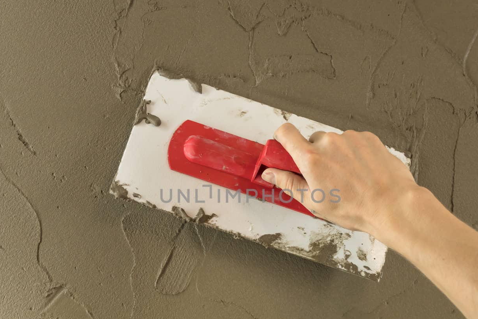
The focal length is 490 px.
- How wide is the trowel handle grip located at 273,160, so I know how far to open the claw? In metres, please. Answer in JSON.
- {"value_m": 0.036}
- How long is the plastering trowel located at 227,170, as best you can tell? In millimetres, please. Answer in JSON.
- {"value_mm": 296}
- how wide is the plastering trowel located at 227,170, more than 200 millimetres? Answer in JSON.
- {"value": false}
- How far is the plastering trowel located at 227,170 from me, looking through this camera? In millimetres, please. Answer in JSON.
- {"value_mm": 485}
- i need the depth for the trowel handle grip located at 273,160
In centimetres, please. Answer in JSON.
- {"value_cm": 44.3}
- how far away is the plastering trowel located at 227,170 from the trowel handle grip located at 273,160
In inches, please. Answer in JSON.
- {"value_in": 2.4}
